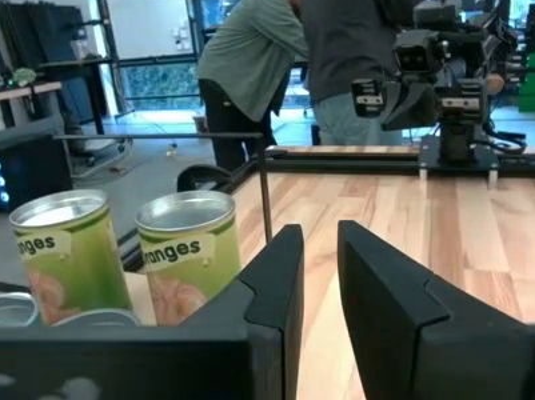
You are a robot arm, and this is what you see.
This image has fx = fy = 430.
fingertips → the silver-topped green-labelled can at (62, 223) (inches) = 9.5
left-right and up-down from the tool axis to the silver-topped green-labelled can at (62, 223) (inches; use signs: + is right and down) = (-6.2, 3.2)
